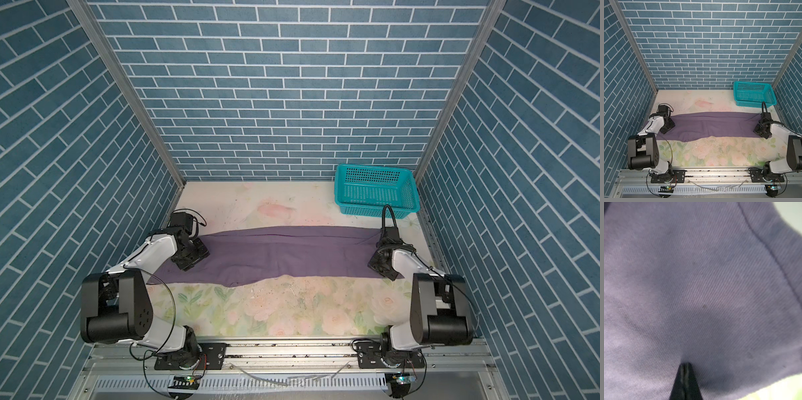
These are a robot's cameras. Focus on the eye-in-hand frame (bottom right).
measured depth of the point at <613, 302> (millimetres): 78
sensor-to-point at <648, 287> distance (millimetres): 82
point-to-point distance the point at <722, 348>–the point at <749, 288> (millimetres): 46
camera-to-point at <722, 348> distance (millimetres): 90
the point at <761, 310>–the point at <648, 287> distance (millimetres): 85
